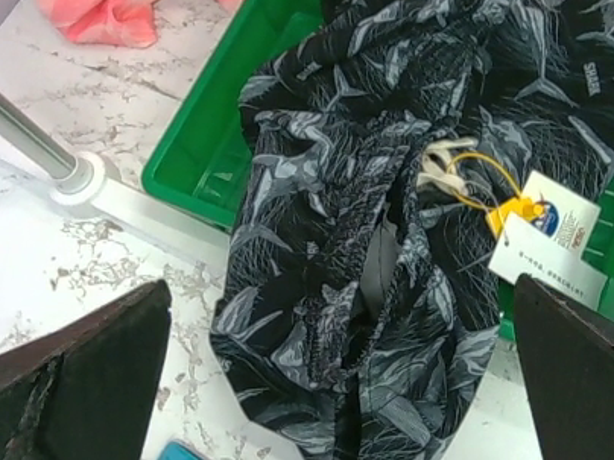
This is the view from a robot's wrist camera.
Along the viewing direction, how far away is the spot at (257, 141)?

Roughly 0.452 m.

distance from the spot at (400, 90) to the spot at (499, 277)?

Roughly 0.169 m.

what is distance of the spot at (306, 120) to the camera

Roughly 0.461 m.

